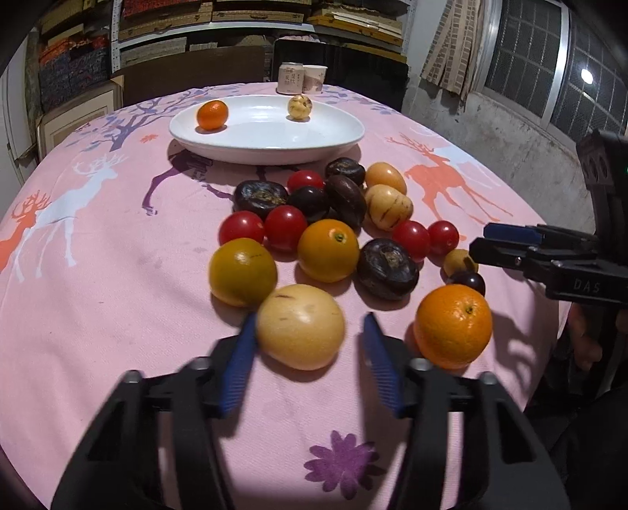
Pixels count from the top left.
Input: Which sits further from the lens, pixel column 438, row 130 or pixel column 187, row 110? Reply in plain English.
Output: Comparing pixel column 438, row 130 and pixel column 187, row 110, the more distant object is pixel column 438, row 130.
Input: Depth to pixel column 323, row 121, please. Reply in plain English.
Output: The estimated depth of pixel column 323, row 121 from the camera is 34.2 centimetres.
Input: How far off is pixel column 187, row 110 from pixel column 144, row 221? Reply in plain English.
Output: The segment joining pixel column 144, row 221 and pixel column 187, row 110 has a length of 21.6 centimetres.
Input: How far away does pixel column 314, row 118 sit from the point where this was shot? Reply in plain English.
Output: From the viewpoint of this photo, pixel column 314, row 118 is 35.0 centimetres away.
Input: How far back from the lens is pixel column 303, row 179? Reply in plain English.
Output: The range from the camera to pixel column 303, row 179 is 18.9 centimetres.
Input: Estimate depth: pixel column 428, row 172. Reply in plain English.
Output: The depth of pixel column 428, row 172 is 29.3 centimetres.
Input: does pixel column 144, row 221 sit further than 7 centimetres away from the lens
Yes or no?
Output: Yes.
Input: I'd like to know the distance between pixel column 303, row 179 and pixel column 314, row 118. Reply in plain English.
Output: Taking depth into account, pixel column 303, row 179 and pixel column 314, row 118 are 23.1 centimetres apart.
